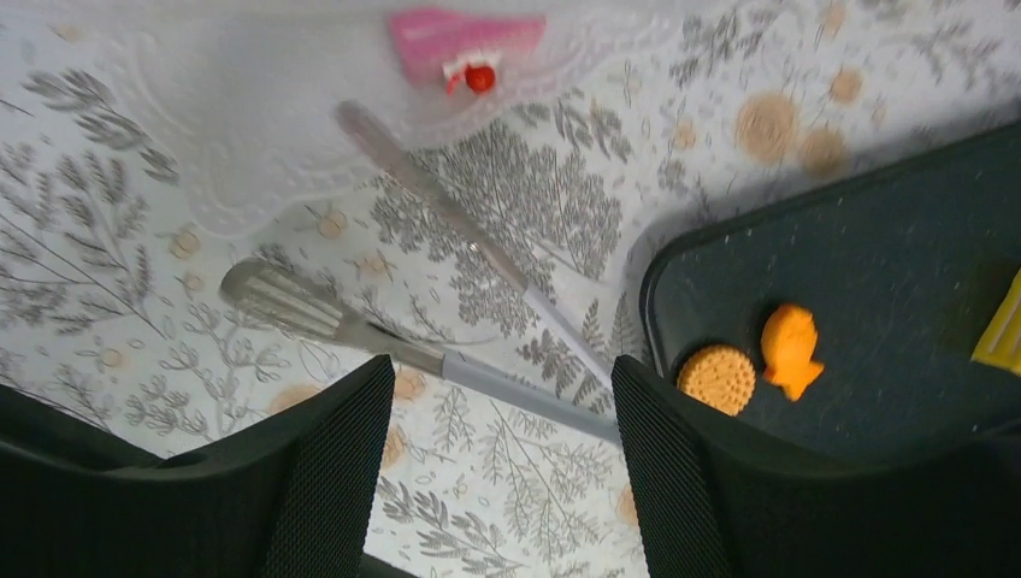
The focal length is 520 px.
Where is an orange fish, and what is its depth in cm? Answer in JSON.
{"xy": [792, 372], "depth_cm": 31.3}
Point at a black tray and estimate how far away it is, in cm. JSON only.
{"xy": [887, 249], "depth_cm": 32.6}
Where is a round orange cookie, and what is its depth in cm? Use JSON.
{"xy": [718, 372], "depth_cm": 30.6}
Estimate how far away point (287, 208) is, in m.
0.249
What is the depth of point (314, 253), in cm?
25.8
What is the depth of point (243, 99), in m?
0.229
